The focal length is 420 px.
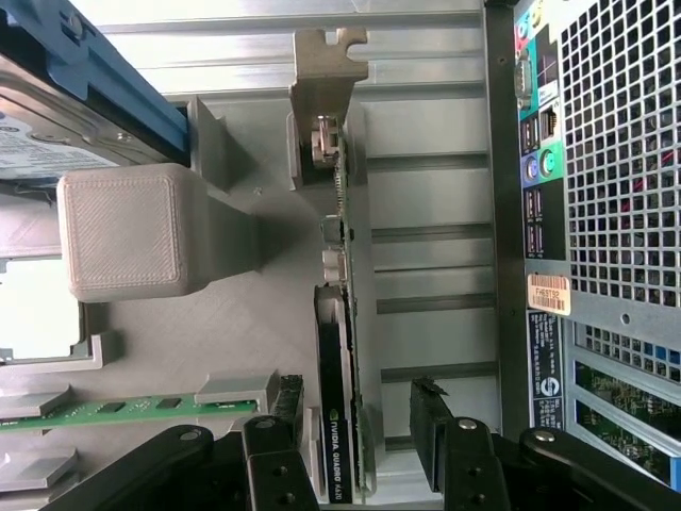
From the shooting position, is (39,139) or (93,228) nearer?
(93,228)

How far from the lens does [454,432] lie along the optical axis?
0.321 feet

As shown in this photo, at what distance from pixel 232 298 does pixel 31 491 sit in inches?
5.27

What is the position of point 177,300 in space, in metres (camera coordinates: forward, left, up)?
(0.227, 0.088, -0.022)

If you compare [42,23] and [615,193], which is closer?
[42,23]

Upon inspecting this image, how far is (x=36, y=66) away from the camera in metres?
0.09

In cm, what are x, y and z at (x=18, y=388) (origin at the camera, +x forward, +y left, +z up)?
(22.2, 17.2, -6.8)

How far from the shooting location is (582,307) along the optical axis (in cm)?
17.4

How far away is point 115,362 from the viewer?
226mm

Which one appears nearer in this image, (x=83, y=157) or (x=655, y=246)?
(x=655, y=246)

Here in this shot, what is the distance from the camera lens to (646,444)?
0.17 metres

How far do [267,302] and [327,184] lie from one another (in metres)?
0.07

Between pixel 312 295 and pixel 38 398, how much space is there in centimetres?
15.0

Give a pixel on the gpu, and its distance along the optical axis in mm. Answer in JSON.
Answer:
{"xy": [338, 352], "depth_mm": 154}

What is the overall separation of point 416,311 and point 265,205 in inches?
4.06

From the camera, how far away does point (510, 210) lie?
8.70 inches

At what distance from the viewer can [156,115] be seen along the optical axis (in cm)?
15.7

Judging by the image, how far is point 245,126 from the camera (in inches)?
9.04
